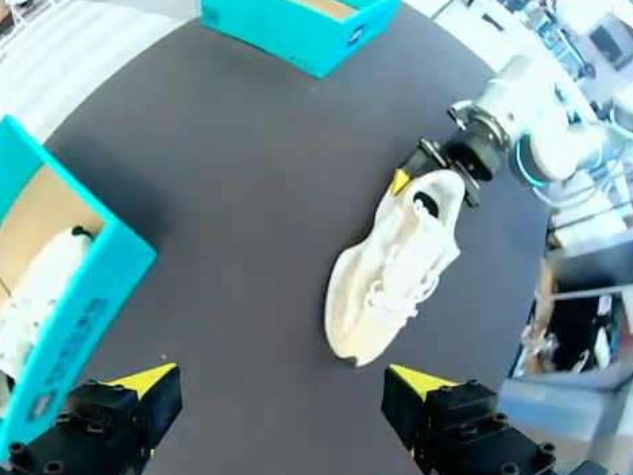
distance from camera to the spot at <396, 197> (cm)? Answer: ~39.6 cm
From where this photo was taken, how far away is the spot at <116, 244> (cm)? Answer: ~21.8 cm
Depth-wise, which is further back, the spot at <247, 242> or the spot at <250, 39>? Answer: the spot at <250, 39>
Measure how much further back the spot at <363, 101> is relative to the spot at <381, 427>. (Unit: cm) Answer: ~13.7 cm
what is distance of the spot at <409, 261> to the camera
(Unit: cm) Answer: ~31.8 cm
